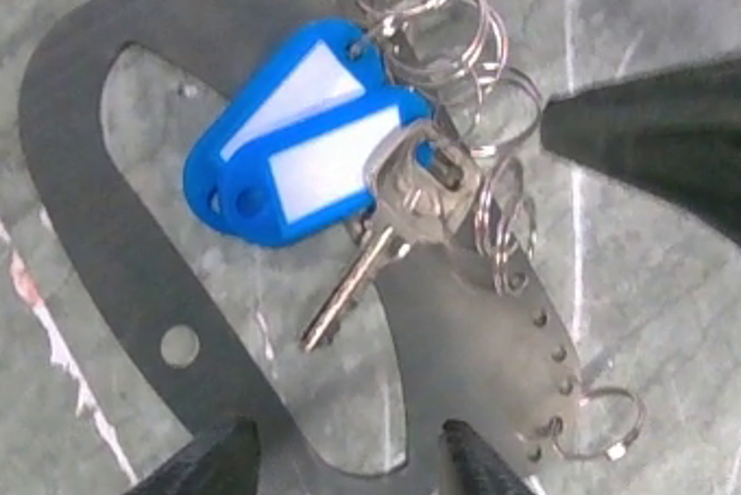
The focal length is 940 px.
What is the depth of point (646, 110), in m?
0.139
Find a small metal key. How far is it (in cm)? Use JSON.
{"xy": [428, 175], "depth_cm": 20.3}
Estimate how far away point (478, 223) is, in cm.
21.0
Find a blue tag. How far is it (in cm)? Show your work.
Position in the image: (293, 184)
Edges: (305, 120), (348, 217)
Span in the image = sqrt((348 - 305)^2 + (217 - 120)^2) = 106 px
Physical span ≈ 2.1 cm
Distance from the camera = focal length * physical span / span in the image = 940 * 2.1 / 106 = 18.6 cm
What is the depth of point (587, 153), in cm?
15.3
